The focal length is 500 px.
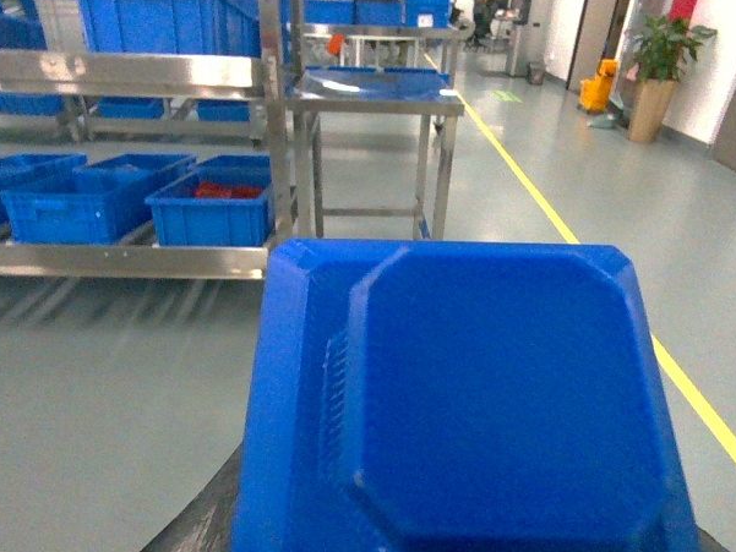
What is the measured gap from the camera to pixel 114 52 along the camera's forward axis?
1.26m

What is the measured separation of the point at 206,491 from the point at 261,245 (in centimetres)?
152.0

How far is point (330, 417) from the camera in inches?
2.49

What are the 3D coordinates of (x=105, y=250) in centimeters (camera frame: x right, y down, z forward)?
(-79.7, -7.8, 152.9)

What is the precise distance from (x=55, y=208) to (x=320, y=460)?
1747 mm

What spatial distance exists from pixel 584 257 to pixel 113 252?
167.4 centimetres

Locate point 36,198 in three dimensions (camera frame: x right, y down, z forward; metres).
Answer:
(-0.994, -0.231, 1.512)

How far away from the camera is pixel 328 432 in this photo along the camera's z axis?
0.06m

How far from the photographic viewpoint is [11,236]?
1597 millimetres

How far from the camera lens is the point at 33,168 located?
1.89 metres

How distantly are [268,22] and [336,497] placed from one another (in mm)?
1465

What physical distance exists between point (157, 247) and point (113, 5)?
25.35 inches

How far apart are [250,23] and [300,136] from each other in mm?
376

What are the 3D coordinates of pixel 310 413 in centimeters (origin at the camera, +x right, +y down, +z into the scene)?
(-0.8, 1.8, 6.5)

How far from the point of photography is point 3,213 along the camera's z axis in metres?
1.68

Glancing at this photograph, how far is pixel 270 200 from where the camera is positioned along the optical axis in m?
1.64

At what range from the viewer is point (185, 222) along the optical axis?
1519 millimetres

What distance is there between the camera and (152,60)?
1.25 m
